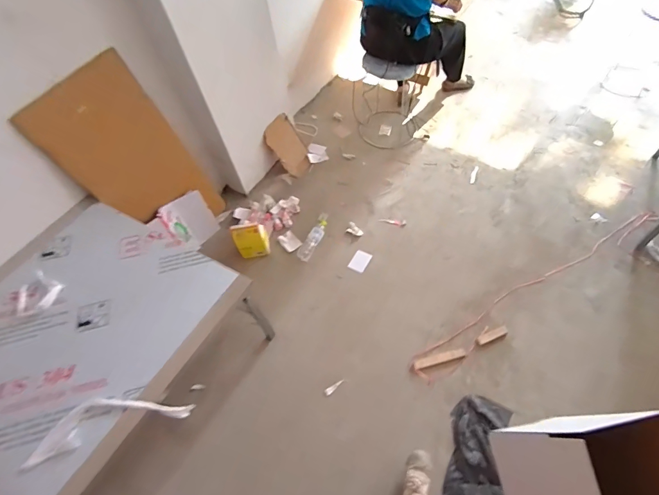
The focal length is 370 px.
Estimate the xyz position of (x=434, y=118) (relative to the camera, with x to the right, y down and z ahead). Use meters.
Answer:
(0.725, -0.874, 2.514)

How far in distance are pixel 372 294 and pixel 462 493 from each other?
2.928 ft

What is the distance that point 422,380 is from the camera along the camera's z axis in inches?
58.62

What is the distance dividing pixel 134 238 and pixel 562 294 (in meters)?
1.805

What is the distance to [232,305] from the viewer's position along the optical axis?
1.205 m

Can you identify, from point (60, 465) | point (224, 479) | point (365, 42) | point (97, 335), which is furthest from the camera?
point (365, 42)

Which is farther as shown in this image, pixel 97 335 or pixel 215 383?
pixel 215 383

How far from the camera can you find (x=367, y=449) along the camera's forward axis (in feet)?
4.570

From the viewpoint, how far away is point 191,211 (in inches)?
74.34

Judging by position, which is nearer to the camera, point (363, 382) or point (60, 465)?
point (60, 465)

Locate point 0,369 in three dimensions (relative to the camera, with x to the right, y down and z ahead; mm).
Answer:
(-965, 367, 1166)

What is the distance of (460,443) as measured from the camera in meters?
1.342

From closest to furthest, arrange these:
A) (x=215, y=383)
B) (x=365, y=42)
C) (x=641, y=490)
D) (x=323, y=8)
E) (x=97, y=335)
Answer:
1. (x=641, y=490)
2. (x=97, y=335)
3. (x=215, y=383)
4. (x=365, y=42)
5. (x=323, y=8)

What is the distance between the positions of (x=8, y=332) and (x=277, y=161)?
1.435 meters

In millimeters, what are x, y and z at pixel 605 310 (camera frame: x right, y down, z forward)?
(1316, 298, 1623)

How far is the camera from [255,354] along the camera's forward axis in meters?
1.638

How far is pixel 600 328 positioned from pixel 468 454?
0.820 metres

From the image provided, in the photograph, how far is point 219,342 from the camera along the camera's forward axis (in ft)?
5.461

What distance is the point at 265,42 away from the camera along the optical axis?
6.633ft

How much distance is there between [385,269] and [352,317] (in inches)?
12.65

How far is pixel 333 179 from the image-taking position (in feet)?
7.335

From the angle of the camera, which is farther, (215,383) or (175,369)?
(215,383)

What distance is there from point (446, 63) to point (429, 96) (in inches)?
10.84
